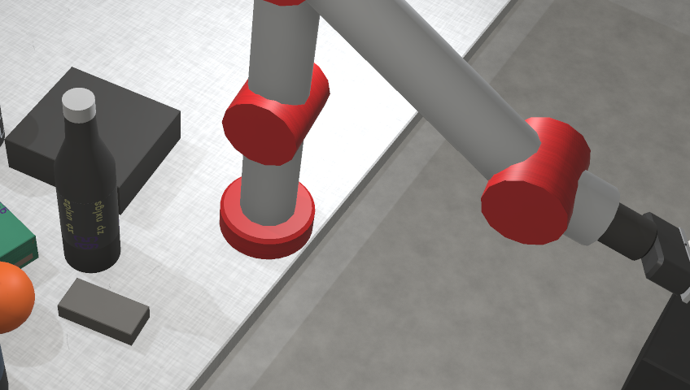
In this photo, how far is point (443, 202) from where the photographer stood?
8.444 feet

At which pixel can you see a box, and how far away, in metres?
(120,127), 1.292 metres

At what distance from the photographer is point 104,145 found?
1.116 metres

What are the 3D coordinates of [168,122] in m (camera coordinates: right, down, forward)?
(-0.202, -0.083, 1.306)

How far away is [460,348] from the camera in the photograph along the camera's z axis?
2323mm

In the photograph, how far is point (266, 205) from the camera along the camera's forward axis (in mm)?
1214

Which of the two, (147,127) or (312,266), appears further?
(312,266)

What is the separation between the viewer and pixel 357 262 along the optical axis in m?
2.436

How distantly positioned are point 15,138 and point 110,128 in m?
0.104

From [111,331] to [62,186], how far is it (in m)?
0.156

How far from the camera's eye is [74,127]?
1.070 metres

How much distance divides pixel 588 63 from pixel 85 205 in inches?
80.30

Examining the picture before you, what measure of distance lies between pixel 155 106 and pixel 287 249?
23.6cm

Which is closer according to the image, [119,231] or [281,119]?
[281,119]

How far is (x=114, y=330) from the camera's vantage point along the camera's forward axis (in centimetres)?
115.3

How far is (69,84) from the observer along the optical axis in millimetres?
1328

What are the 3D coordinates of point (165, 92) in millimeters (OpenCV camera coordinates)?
(-220, -126, 1403)

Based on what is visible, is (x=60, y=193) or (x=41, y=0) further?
(x=41, y=0)
